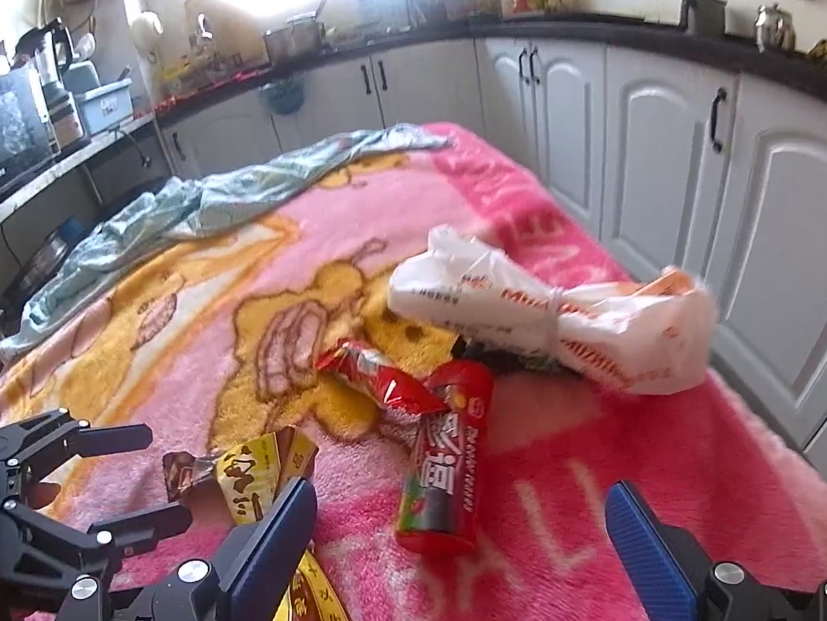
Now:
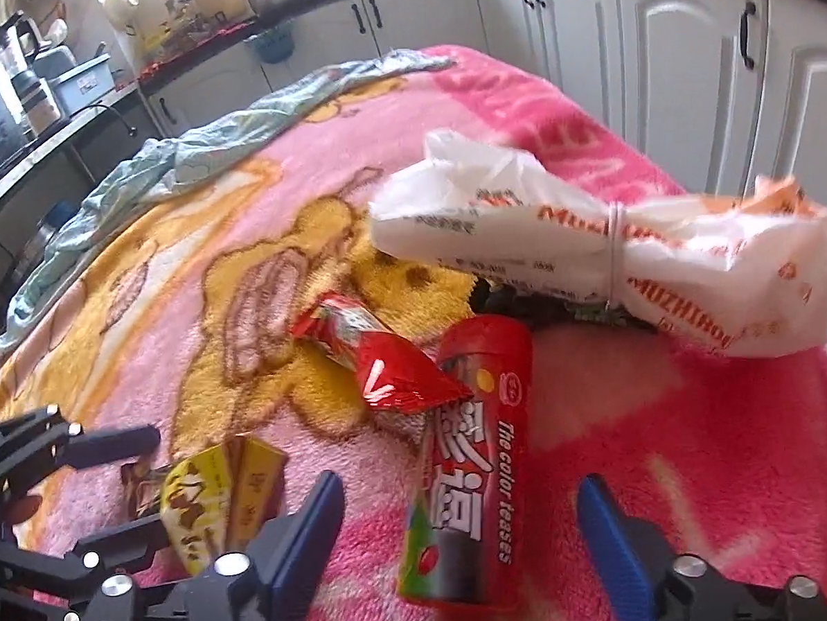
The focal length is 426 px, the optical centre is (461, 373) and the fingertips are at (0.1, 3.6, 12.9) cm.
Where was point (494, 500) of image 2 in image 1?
[462, 472]
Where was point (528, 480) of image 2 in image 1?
[485, 470]
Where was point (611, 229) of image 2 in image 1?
[550, 306]
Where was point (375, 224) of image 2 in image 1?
[392, 294]
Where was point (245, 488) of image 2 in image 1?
[290, 464]
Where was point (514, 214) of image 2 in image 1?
[486, 293]
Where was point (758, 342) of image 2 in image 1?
[652, 383]
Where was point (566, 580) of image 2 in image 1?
[510, 538]
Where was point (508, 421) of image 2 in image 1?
[473, 426]
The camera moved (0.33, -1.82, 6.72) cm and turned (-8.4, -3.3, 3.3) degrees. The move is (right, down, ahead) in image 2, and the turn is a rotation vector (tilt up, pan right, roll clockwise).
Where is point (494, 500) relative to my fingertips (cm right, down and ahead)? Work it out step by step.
Same point in image 1: (462, 472)
Lens distortion: small
Without the rotation = (462, 472) rotated by (8.4, 3.3, -3.3) degrees = (490, 407)
Parallax in y = 407 - 500 = -93 px
Pixels from centre = 407 - 373 = 34 px
Depth = (focal length × move down - pixels from centre × move ahead) / parallax = (426 × (-1.82) - 34 × 6.72) / (-93) = (-775.32 - 228.48) / (-93) = -1003.8 / (-93) = 10.8 cm
Right of the camera = (x - centre x) × depth / focal length = (494 - 461) × 10.8 / 426 = 0.8 cm
Down from the camera = (y - centre y) × depth / focal length = (500 - 373) × 10.8 / 426 = 3.2 cm
From the fingertips = (right, down, depth) - fingertips = (0.8, 3.2, 10.8) - (0.1, 3.6, 12.9) = (0.7, -0.4, -2.1) cm
If I closed now, would that point be between the fingertips? yes
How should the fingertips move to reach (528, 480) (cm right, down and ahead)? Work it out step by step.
Same point in image 1: (485, 470)
Lens distortion: small
Without the rotation = (485, 470) rotated by (8.4, 3.3, -3.3) degrees = (513, 404)
Parallax in y = 404 - 480 = -76 px
Pixels from centre = 404 - 373 = 31 px
Depth = (focal length × move down - pixels from centre × move ahead) / parallax = (426 × (-1.82) - 31 × 6.72) / (-76) = (-775.32 - 208.32) / (-76) = -983.64 / (-76) = 12.9 cm
Right of the camera = (x - centre x) × depth / focal length = (528 - 461) × 12.9 / 426 = 2.0 cm
Down from the camera = (y - centre y) × depth / focal length = (480 - 373) × 12.9 / 426 = 3.2 cm
From the fingertips = (right, down, depth) - fingertips = (2.0, 3.2, 12.9) - (0.1, 3.6, 12.9) = (1.9, -0.4, 0.0) cm
If I closed now, would that point be between the fingertips? yes
